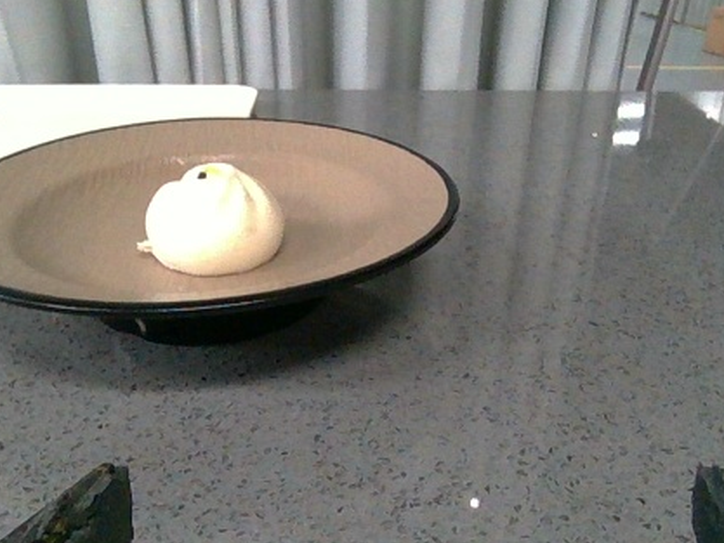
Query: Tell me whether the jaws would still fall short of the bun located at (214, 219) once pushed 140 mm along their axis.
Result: Yep
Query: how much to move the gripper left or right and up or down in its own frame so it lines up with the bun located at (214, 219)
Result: The alignment correction needed for the bun located at (214, 219) in the tool frame is 6 cm to the left and 3 cm down.
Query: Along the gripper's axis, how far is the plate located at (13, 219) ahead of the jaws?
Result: 21 cm ahead.
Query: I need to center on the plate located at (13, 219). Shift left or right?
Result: Confirmed: left.
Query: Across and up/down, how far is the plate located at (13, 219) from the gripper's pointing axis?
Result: Go 15 cm to the left and 4 cm down.
